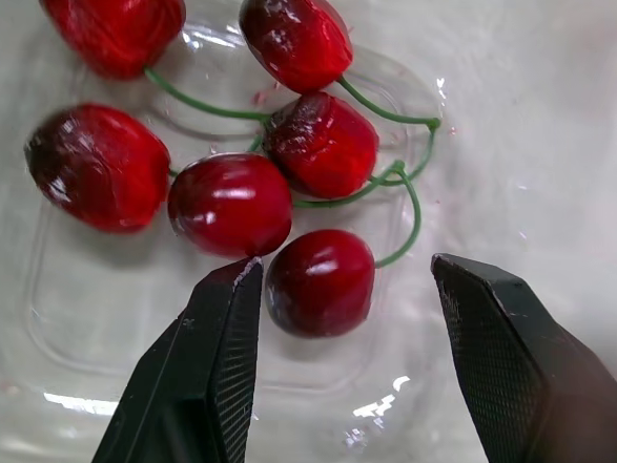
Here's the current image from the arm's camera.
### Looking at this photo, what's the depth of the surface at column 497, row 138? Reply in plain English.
From where the picture was taken, the surface at column 497, row 138 is about 14.2 centimetres away.

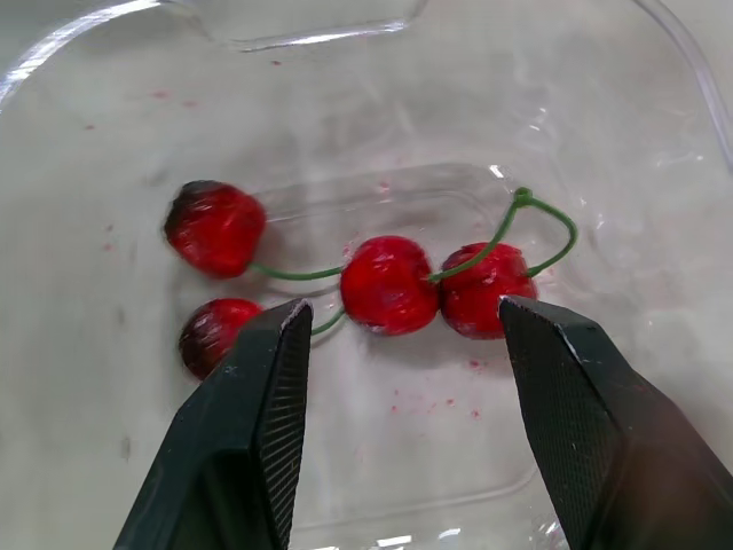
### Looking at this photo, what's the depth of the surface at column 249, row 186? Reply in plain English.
From where the picture was taken, the surface at column 249, row 186 is about 16.4 centimetres away.

